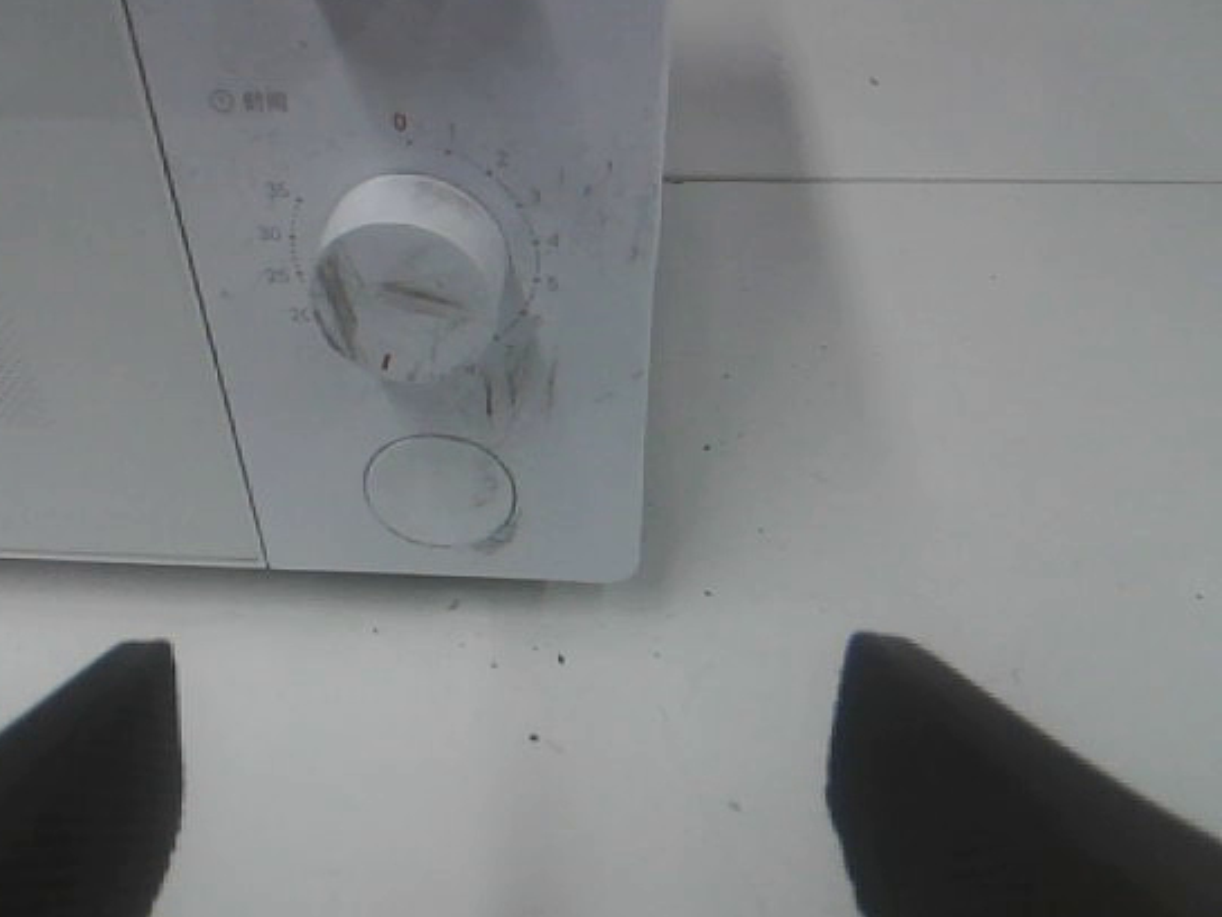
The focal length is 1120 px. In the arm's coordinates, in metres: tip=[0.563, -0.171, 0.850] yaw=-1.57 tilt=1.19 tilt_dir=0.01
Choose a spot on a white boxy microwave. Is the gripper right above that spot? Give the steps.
White boxy microwave: at (214, 247)
Spot straight below the gripper: below the image
Error right in the image ≈ -0.057 m
Error up in the image ≈ 0.123 m
Image right, in the arm's axes = (cos(yaw), sin(yaw)) = (cos(-1.57), sin(-1.57)) = (0.001, -1.000)
Image up, in the arm's axes = (-sin(yaw), cos(yaw)) = (1.000, 0.001)
Move = error right * image right + error up * image up = -0.057 * (0.001, -1.000) + 0.123 * (1.000, 0.001) = (0.123, 0.057) m
Goal = tip + move = (0.563, -0.171) + (0.123, 0.057) = (0.686, -0.114) m
Length of the move = sqrt(0.123^2 + 0.057^2) = 0.136 m
Lined up (within 0.02 m)? 0.136 >= 0.02, so no
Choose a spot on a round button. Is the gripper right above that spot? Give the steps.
Round button: at (442, 492)
Spot straight below the gripper: below the image
Error right in the image ≈ -0.013 m
Error up in the image ≈ 0.114 m
Image right, in the arm's axes = (cos(yaw), sin(yaw)) = (cos(-1.57), sin(-1.57)) = (0.001, -1.000)
Image up, in the arm's axes = (-sin(yaw), cos(yaw)) = (1.000, 0.001)
Move = error right * image right + error up * image up = -0.013 * (0.001, -1.000) + 0.114 * (1.000, 0.001) = (0.114, 0.013) m
Goal = tip + move = (0.563, -0.171) + (0.114, 0.013) = (0.677, -0.158) m
Length of the move = sqrt(0.114^2 + 0.013^2) = 0.115 m
Lined up (within 0.02 m)? 0.115 >= 0.02, so no
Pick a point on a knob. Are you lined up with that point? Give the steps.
Knob: at (411, 263)
Spot straight below the gripper: below the image
Error right in the image ≈ -0.016 m
Error up in the image ≈ 0.102 m
Image right, in the arm's axes = (cos(yaw), sin(yaw)) = (cos(-1.57), sin(-1.57)) = (0.001, -1.000)
Image up, in the arm's axes = (-sin(yaw), cos(yaw)) = (1.000, 0.001)
Move = error right * image right + error up * image up = -0.016 * (0.001, -1.000) + 0.102 * (1.000, 0.001) = (0.102, 0.016) m
Goal = tip + move = (0.563, -0.171) + (0.102, 0.016) = (0.665, -0.155) m
Length of the move = sqrt(0.102^2 + 0.016^2) = 0.103 m
Lined up (within 0.02 m)? 0.103 >= 0.02, so no
